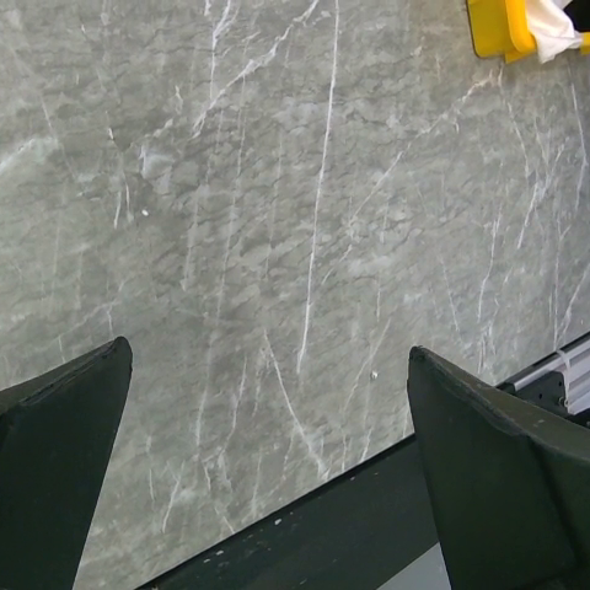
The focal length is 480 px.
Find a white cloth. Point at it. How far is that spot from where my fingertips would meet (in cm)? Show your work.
Where the fingertips would meet: at (267, 355), depth ~ 14.9 cm
White cloth: at (552, 30), depth ~ 43.5 cm
Ahead = object depth - fingertip depth = 43.5 - 14.9 = 28.6 cm
Right of the fingertips ~ 24.9 cm
Down from the fingertips ~ -26.3 cm
Distance = sqrt(ahead**2 + right**2 + down**2) = sqrt(28.6**2 + 24.9**2 + (-26.3)**2) = 46.1 cm
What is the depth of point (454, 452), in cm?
10.9
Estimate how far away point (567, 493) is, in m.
0.07
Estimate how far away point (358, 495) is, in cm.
43.3
